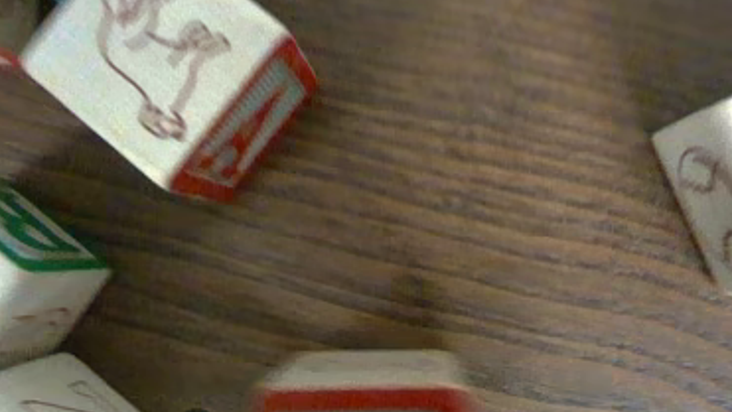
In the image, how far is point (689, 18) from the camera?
0.394ft

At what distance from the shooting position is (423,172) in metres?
0.122

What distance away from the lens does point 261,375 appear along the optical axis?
121 mm

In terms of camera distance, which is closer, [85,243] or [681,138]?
[681,138]

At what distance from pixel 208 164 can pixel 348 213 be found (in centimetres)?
3.1

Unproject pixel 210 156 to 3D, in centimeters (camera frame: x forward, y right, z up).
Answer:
(10.1, -2.5, 0.8)

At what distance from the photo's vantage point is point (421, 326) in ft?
0.392

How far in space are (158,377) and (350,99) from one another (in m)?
0.065

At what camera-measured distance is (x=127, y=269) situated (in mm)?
125

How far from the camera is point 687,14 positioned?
0.120 metres

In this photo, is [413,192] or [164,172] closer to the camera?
[164,172]

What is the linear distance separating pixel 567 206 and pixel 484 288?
22 millimetres

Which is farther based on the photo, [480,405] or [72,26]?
[480,405]

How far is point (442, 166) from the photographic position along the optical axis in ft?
0.399

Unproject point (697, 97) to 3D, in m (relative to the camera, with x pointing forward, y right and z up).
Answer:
(0.119, 0.061, 0.020)

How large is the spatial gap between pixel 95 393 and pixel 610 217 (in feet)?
0.330

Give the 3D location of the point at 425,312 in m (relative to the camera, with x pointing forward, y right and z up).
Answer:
(0.120, 0.011, -0.020)

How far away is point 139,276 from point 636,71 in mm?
102

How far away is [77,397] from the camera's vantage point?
112 millimetres

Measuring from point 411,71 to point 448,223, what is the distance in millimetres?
30

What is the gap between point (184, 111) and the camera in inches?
3.70
